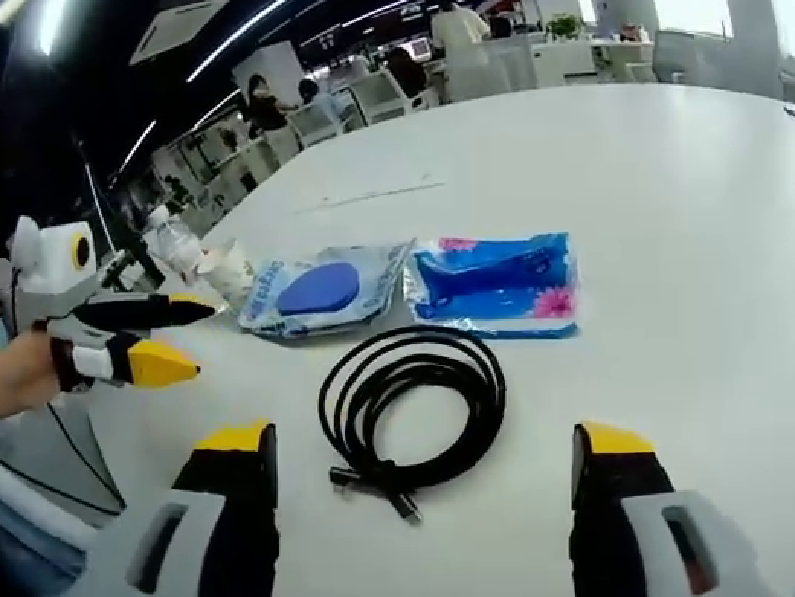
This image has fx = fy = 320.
**Question:** Which way should the wrist camera pan, right or left, to push the bottle at pixel [179, 246] out of the image soonest?
(A) right
(B) left
**Answer:** (A)

**Question:** In the camera image, is it false that the blue-and-white pack at pixel [498, 289] isn't on the bottle at pixel [179, 246]'s right?
(A) yes
(B) no
**Answer:** (A)

**Question:** Which way would a fan aimed from the small blue tissue pack at pixel [331, 292] at the blue-and-white pack at pixel [498, 289] push the air, right or left as seen by the camera?
(A) right
(B) left
**Answer:** (A)

